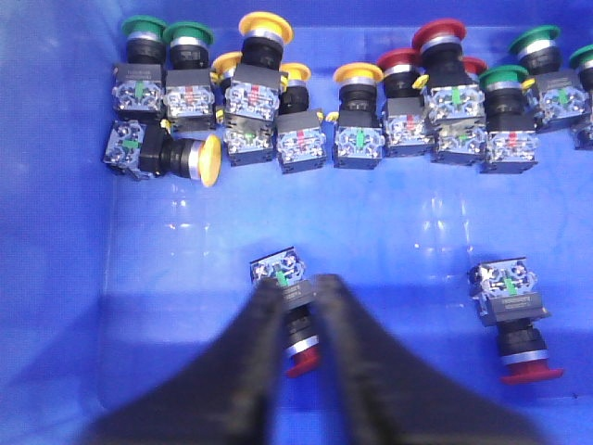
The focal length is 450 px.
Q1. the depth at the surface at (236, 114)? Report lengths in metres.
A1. 0.304

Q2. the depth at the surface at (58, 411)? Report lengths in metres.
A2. 0.254

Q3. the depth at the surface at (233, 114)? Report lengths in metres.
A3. 0.305

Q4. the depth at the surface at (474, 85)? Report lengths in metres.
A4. 0.316

